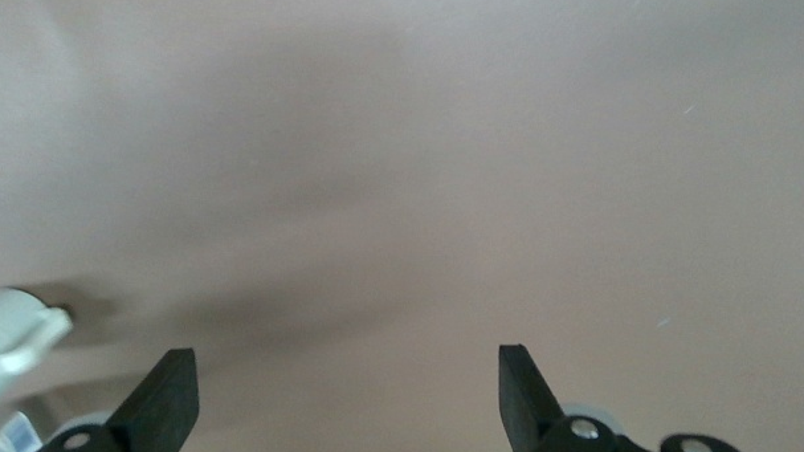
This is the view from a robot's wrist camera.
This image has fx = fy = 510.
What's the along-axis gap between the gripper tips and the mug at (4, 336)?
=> approx. 277 mm
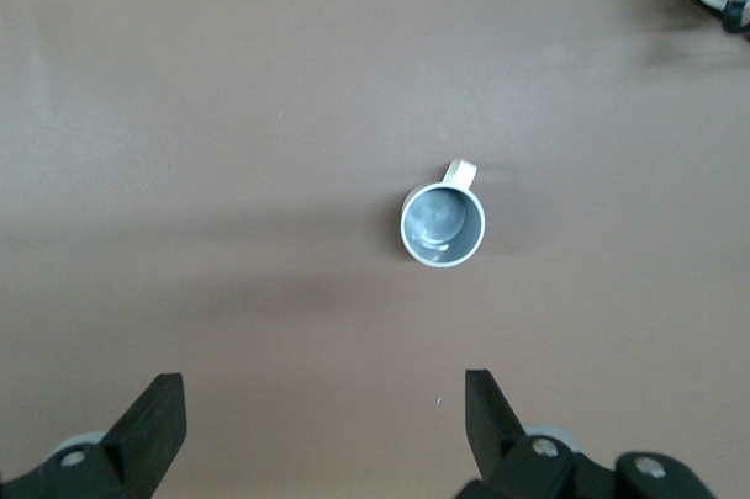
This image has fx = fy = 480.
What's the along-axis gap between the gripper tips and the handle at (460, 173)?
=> approx. 376 mm
